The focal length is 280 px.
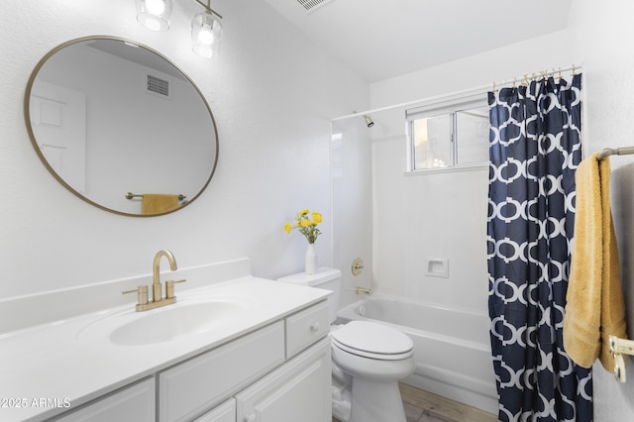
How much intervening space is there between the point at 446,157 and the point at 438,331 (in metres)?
1.51

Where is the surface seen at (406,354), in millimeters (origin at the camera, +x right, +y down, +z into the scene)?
(457, 730, 1433)

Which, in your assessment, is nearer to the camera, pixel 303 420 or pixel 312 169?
pixel 303 420

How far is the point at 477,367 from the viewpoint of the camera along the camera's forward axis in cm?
177

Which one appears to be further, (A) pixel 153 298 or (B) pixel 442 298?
(B) pixel 442 298

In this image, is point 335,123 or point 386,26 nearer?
point 386,26

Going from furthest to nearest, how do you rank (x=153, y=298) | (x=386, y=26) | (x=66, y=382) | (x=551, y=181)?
1. (x=386, y=26)
2. (x=551, y=181)
3. (x=153, y=298)
4. (x=66, y=382)

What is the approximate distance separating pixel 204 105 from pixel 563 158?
1.90 meters

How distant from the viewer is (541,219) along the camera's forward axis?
156cm

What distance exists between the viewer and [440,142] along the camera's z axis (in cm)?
256

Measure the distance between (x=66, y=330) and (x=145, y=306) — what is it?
0.71ft

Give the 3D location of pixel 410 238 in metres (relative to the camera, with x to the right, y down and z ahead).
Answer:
(0.86, 0.25, 2.57)

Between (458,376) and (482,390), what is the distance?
0.48 feet

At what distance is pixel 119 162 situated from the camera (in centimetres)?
109

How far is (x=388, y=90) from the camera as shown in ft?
8.91

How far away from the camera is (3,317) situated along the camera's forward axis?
81 cm

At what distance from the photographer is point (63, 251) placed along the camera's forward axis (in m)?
0.94

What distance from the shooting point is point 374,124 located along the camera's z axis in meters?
2.73

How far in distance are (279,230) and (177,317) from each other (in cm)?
80

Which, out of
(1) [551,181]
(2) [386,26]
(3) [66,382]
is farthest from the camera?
(2) [386,26]

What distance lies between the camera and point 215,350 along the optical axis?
0.78m

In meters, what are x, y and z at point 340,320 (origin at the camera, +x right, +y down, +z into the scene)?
(0.18, 0.86, 2.20)

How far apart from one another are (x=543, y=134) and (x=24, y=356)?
234 cm
